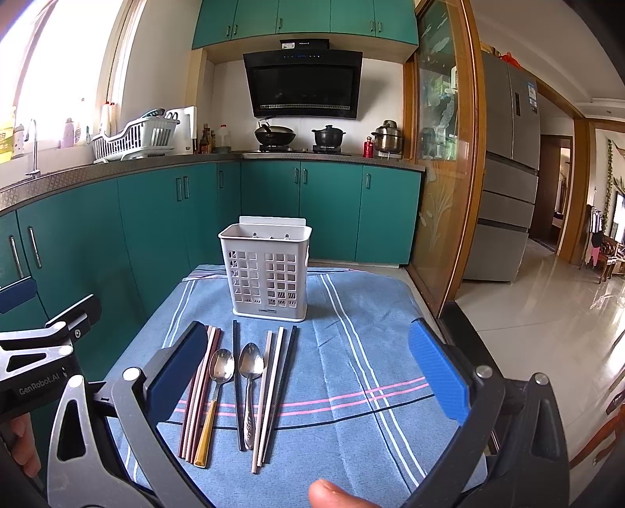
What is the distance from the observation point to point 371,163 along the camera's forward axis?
150.4 cm

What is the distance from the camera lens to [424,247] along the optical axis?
1.50 meters

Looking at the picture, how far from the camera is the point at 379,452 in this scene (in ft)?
0.63

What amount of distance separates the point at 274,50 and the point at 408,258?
1.91 metres

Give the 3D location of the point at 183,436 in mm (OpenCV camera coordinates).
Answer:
(-148, 214, 192)

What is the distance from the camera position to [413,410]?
0.798 ft

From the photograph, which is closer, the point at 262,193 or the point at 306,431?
the point at 306,431

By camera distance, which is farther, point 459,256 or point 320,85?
point 320,85

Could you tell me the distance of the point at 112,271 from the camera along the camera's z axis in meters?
0.56

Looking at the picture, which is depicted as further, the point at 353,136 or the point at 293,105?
the point at 353,136

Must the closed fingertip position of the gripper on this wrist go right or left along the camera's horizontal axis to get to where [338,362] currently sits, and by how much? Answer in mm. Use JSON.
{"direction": "right", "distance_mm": 43}

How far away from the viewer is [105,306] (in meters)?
0.52

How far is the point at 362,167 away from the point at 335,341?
1.39 meters

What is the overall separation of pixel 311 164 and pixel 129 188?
1.18 m

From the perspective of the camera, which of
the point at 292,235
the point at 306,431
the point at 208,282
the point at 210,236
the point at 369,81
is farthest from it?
the point at 369,81

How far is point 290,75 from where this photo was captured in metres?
1.50

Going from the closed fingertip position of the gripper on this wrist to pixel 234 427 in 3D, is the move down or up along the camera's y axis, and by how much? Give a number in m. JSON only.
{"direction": "down", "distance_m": 0.170}

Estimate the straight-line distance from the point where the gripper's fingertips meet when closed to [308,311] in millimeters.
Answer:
333

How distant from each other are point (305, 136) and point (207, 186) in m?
1.12

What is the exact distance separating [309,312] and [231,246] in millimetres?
192

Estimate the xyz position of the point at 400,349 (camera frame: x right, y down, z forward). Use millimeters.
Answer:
(154, 161, 360)

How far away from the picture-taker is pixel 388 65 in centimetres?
161.3

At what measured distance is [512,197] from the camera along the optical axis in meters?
1.29

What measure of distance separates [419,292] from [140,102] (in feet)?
7.21

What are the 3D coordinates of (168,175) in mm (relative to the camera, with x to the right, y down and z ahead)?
(-559, -312, 806)

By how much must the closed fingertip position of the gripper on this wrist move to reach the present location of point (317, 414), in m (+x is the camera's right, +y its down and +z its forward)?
(0.009, 0.163, 0.121)

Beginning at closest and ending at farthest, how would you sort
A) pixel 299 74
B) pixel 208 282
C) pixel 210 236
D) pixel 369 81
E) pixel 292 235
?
pixel 292 235 < pixel 208 282 < pixel 210 236 < pixel 299 74 < pixel 369 81
